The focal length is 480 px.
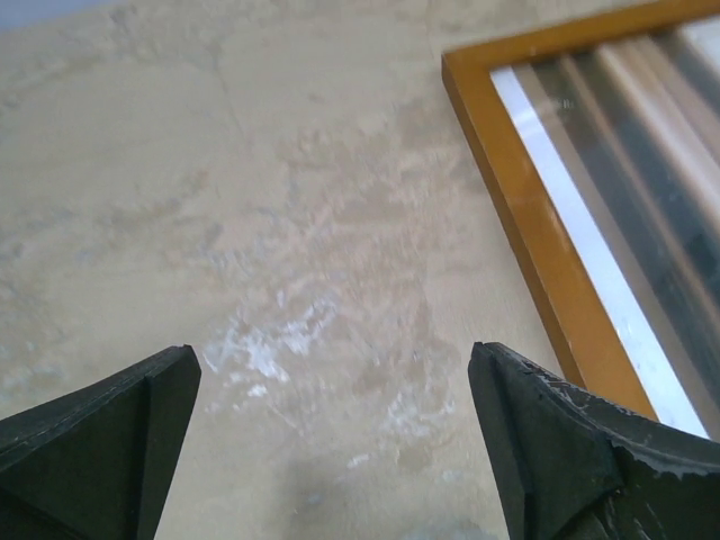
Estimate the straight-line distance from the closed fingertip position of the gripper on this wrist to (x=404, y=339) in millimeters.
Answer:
74

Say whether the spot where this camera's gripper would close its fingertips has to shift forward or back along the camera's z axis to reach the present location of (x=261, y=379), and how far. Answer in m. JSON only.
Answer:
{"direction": "forward", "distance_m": 0.069}

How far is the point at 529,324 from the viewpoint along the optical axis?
8.32 inches

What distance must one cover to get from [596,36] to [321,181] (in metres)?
0.18

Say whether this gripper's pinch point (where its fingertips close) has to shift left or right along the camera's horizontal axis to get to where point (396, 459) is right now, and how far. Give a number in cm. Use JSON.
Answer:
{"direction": "right", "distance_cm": 2.2}

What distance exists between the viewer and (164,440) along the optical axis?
12.4cm

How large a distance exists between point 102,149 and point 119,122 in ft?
0.08

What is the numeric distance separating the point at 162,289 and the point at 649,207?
240mm

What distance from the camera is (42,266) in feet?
0.89

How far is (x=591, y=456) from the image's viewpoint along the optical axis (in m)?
0.08

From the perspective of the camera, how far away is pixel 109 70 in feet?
1.16

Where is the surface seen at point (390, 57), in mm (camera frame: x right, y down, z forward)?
(20, -137, 312)

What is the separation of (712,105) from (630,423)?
0.772 feet

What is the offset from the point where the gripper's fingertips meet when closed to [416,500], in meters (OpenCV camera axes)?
(0.029, 0.062, 0.036)

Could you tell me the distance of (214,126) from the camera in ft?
1.00

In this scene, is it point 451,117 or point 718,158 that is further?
point 451,117

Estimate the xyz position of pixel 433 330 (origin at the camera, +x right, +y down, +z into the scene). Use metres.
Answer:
(0.033, 0.027, 0.217)

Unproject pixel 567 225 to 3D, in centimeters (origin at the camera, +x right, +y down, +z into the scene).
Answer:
(9.5, -2.0, 22.1)

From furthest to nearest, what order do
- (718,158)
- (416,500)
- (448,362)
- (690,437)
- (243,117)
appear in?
(243,117) > (718,158) > (448,362) > (416,500) > (690,437)

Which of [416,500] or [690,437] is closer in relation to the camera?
[690,437]

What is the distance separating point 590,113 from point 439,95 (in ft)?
0.28

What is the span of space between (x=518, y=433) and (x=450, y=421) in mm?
82

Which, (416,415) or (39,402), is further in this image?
(39,402)

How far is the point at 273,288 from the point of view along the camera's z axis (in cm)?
24.0

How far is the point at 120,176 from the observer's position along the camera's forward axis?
0.30 metres

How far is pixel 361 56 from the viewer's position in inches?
12.50

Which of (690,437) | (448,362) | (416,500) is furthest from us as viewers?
(448,362)
